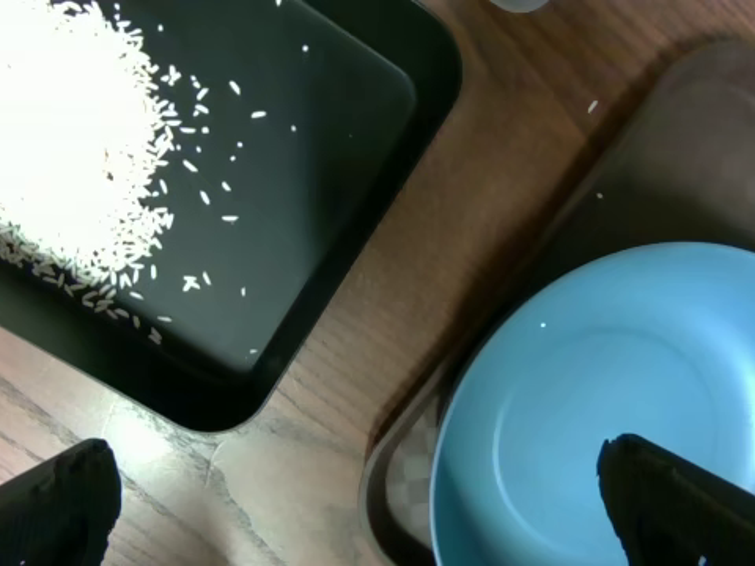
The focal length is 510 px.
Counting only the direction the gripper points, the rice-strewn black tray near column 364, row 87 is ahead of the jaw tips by 17.3 cm.
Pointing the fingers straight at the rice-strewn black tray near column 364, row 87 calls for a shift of 0.4 cm to the right and 5.1 cm up.
